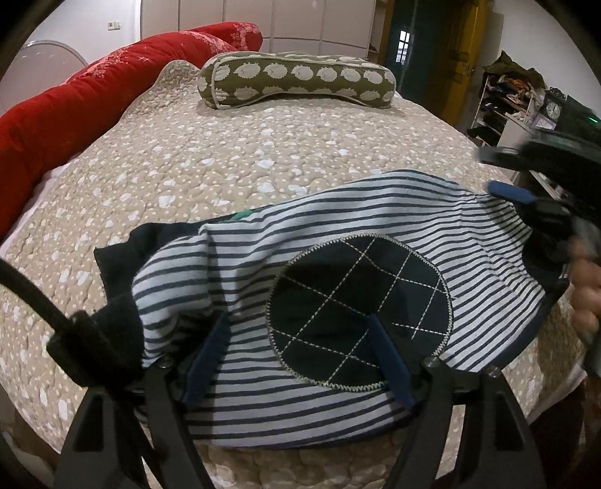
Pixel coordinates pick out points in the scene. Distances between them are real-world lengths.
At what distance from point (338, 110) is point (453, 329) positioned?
1.299 ft

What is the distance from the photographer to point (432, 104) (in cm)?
205.3

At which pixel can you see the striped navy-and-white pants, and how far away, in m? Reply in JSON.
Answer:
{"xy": [233, 286], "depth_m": 0.112}

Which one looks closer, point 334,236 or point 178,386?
point 178,386

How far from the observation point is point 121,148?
24.0 cm

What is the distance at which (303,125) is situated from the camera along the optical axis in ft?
0.94

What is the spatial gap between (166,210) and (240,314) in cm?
11.6

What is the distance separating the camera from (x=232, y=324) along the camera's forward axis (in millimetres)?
106

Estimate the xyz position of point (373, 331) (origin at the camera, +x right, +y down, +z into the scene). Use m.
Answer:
(0.036, 0.037, 0.102)

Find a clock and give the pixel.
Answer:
[552,109]

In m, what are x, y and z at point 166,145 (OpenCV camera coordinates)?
(-0.173, -0.140, 0.242)

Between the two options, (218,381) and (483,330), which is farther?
(483,330)

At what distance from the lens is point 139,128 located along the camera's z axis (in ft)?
1.01

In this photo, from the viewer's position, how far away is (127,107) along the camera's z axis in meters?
0.33

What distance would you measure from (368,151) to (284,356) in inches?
9.76

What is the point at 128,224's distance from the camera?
0.15 m

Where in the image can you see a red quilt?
(94, 94)

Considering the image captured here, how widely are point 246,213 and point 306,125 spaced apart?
0.668 feet

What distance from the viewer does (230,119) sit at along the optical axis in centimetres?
30.5

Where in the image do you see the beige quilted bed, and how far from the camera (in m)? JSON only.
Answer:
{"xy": [225, 158], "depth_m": 0.215}

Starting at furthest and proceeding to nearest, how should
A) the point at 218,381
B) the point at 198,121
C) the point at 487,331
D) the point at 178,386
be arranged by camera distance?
the point at 198,121 > the point at 487,331 > the point at 218,381 > the point at 178,386
